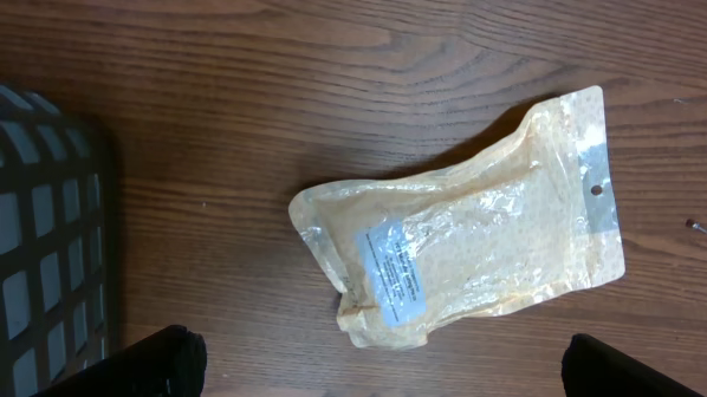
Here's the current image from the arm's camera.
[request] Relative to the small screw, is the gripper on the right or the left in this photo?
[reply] left
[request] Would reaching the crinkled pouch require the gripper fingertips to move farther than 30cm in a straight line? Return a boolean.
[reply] false
